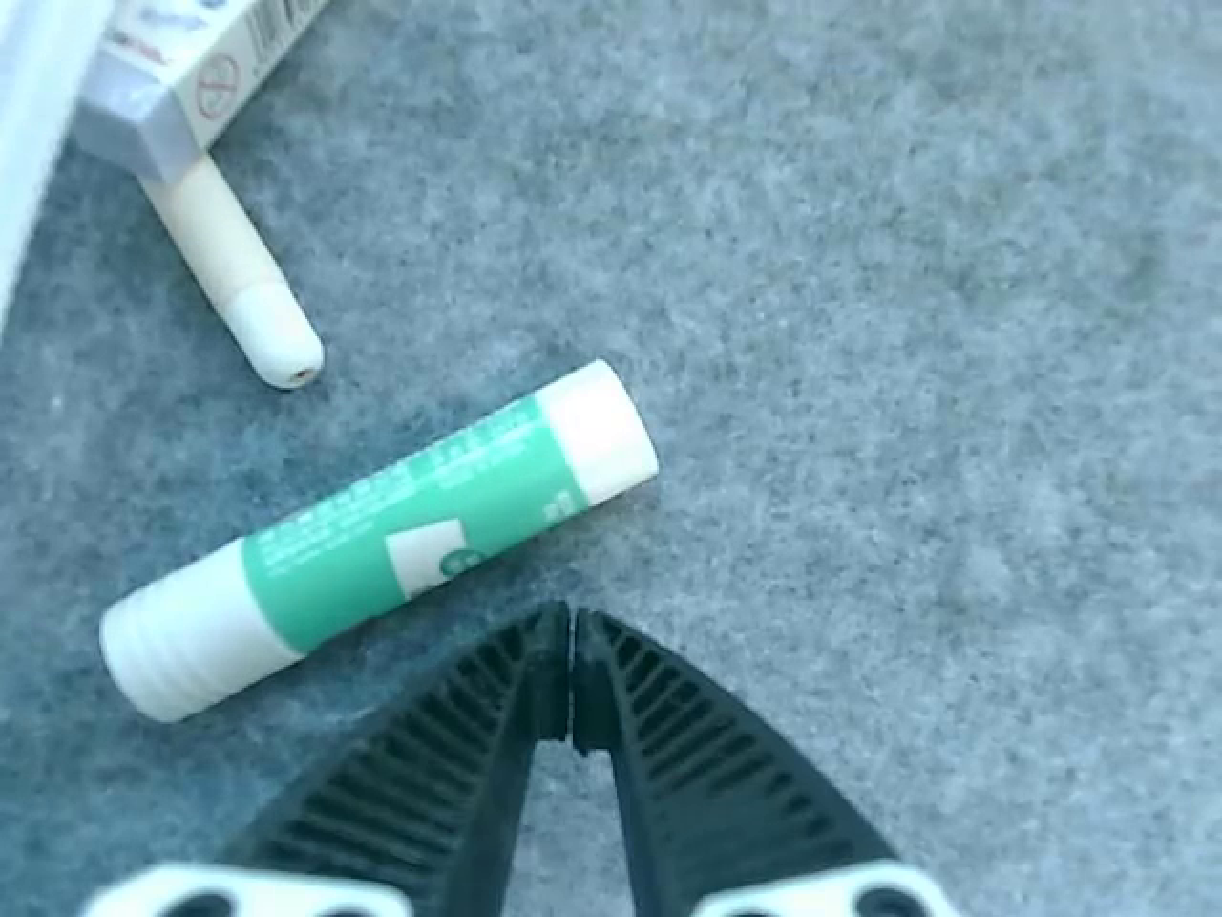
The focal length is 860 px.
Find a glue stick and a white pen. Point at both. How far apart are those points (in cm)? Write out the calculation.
Glue stick: pixel (382, 533), depth ≈ 12.2 cm
White pen: pixel (230, 285), depth ≈ 13.8 cm
Gap in the image plane ≈ 4.8 cm
Depth gap = 13.8 − 12.2 = 1.6 cm
Distance = √(gap in the image plane² + depth gap²) = √(4.8² + 1.6²) = 5.1 cm
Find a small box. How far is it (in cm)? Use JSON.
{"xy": [189, 65], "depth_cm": 12.7}
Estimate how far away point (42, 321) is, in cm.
14.5
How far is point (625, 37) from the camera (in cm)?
15.3
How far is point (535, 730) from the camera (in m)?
0.12
